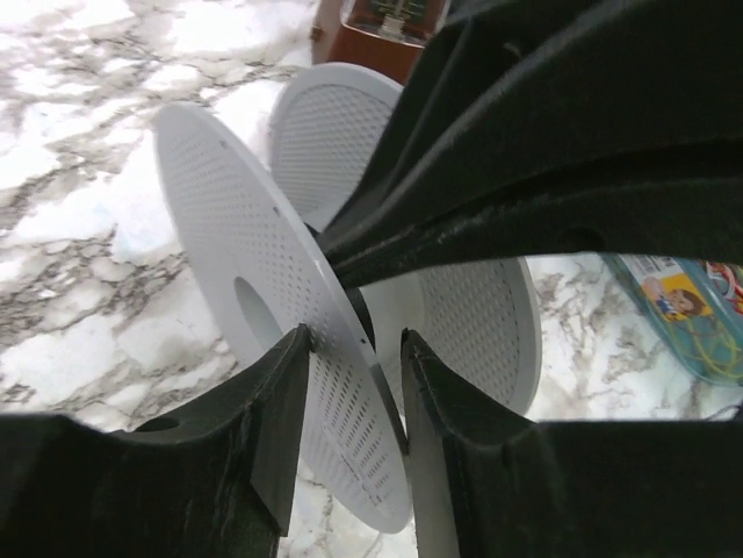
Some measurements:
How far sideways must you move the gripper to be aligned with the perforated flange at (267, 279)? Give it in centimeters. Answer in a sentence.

To line the gripper up with the perforated flange at (267, 279), it needs to move 3.1 centimeters left.

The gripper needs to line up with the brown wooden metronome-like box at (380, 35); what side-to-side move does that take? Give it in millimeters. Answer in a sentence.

The sideways correction needed to align the end effector with the brown wooden metronome-like box at (380, 35) is 11 millimeters right.

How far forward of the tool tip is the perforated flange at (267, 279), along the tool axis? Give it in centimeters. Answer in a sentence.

Moving straight along its axis, the tool tip reaches the level of the perforated flange at (267, 279) after 2.1 centimeters.

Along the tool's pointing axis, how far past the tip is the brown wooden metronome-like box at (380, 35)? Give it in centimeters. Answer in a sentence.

The brown wooden metronome-like box at (380, 35) lies ahead of the gripper tips, along the gripper axis, by 28.1 centimeters.

